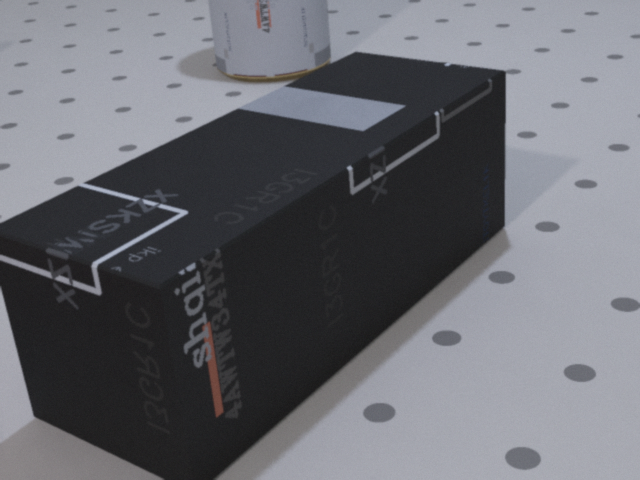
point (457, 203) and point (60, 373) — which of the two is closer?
point (60, 373)

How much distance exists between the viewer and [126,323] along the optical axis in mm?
259

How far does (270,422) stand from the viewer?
29.6 cm

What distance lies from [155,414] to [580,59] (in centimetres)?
41.9

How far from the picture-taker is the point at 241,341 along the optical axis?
0.28m

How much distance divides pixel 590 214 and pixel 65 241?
231 mm

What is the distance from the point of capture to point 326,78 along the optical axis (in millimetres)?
383

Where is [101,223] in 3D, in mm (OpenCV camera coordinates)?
(-62, -5, 279)

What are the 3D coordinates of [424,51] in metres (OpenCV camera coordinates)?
(0.068, -0.123, 0.640)

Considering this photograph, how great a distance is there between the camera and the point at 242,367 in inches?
10.97

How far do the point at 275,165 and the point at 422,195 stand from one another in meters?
0.06

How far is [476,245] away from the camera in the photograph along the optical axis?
0.39m

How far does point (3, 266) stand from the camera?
285mm

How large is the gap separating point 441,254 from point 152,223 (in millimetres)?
128

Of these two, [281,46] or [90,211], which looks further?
[281,46]

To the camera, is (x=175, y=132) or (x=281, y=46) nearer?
(x=175, y=132)

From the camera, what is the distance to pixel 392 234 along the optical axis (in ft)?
1.09
